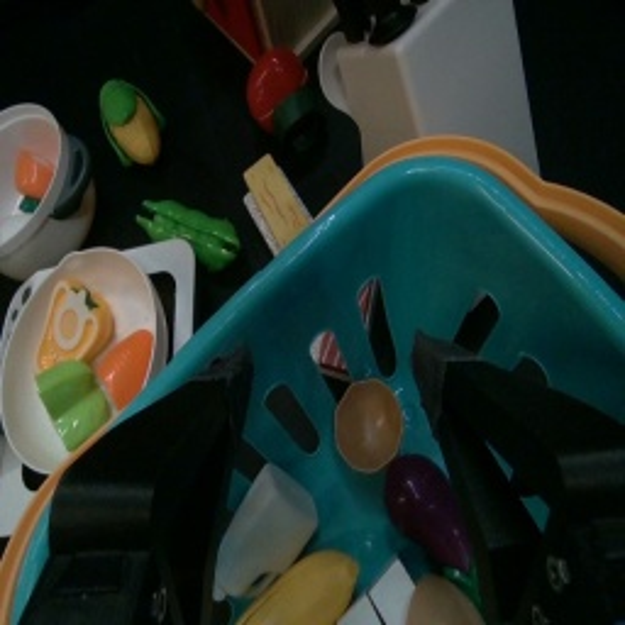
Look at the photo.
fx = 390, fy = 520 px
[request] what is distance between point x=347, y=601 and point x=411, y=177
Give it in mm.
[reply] Around 167 mm.
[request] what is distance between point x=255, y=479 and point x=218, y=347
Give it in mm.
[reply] Around 95 mm.
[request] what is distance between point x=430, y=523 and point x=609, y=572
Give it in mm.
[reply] Around 150 mm.
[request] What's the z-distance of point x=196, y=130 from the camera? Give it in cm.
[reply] 37.5 cm from the camera.
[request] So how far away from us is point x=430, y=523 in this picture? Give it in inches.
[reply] About 8.1 in.
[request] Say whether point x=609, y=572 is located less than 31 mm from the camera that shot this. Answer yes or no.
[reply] no
